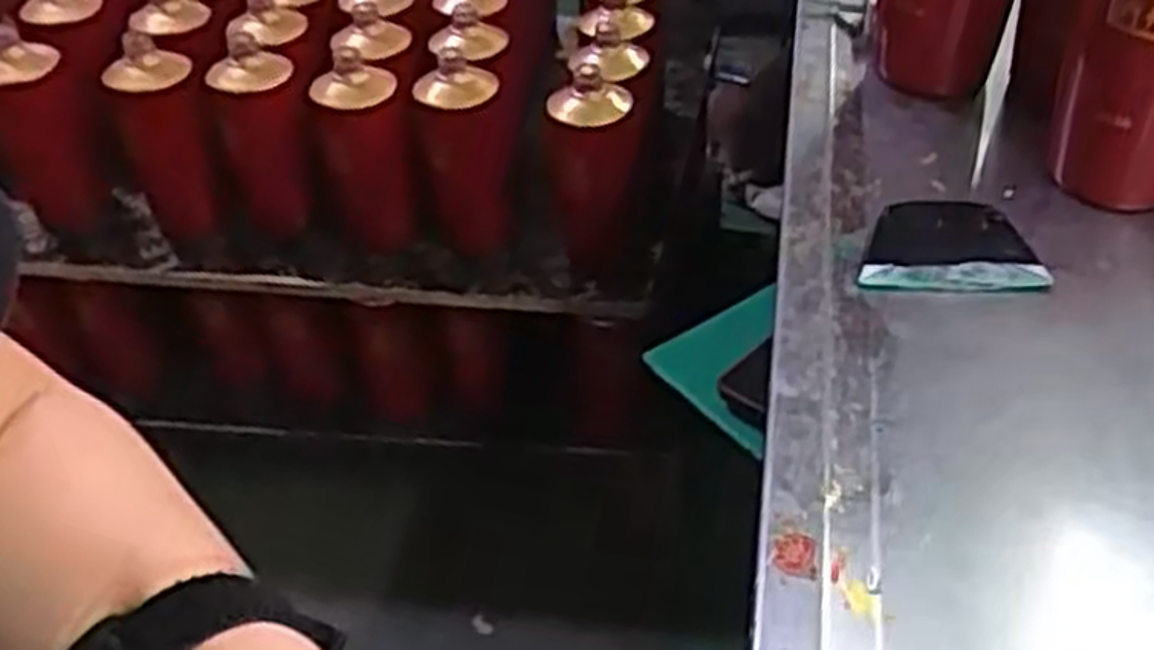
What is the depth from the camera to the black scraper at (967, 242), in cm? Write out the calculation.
Edge pixels: (856, 279), (1053, 279)
Actual size parallel to the image plane: about 9.9 cm
Size in pixels = 1053 - 856 = 197 px
Focal length: about 1170 px
Depth = focal length * actual size / size in pixels = 1170 * 9.9 / 197 = 58.8 cm
